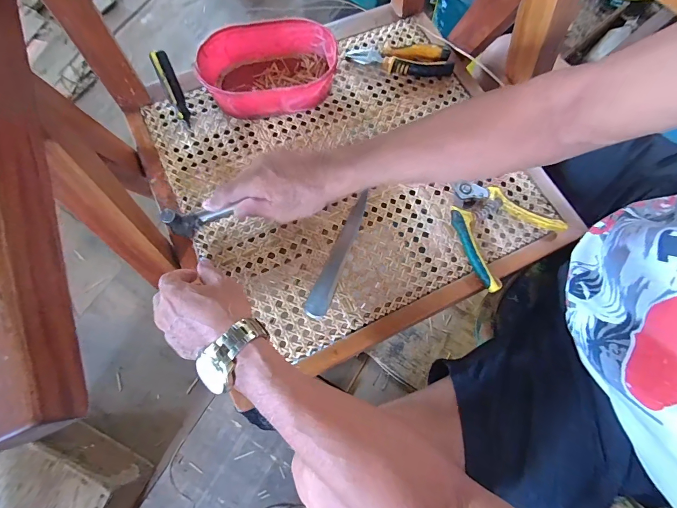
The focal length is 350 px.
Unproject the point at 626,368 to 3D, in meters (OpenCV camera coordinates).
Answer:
(0.223, 0.088, 0.273)

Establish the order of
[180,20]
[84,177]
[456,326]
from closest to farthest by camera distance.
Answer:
[84,177] → [456,326] → [180,20]

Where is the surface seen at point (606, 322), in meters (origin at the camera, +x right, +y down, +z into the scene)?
(0.244, 0.062, 0.321)

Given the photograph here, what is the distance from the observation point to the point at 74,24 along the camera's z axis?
40.1 centimetres

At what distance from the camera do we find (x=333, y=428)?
302 millimetres

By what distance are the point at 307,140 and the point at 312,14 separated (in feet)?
3.144

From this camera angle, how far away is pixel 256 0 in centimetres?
119.2

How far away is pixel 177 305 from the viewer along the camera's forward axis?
13.17 inches

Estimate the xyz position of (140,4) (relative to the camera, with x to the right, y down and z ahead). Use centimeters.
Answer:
(-67.9, -85.5, 121.1)

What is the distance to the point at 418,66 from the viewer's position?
538 millimetres

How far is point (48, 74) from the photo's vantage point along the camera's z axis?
1063 mm

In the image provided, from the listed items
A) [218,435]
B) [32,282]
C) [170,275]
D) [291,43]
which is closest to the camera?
[32,282]

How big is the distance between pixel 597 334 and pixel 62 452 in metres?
0.858

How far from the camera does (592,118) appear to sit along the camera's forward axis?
28.0cm

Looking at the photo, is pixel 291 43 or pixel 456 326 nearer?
pixel 291 43

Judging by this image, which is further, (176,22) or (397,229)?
(176,22)

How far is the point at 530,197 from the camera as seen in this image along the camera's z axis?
1.602ft

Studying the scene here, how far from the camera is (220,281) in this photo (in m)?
0.364

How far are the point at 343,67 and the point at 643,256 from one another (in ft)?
1.525

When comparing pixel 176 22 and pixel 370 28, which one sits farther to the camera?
pixel 176 22

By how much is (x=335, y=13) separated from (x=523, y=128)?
3.703 feet

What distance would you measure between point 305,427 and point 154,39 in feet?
4.454

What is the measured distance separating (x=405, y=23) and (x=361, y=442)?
2.008 feet
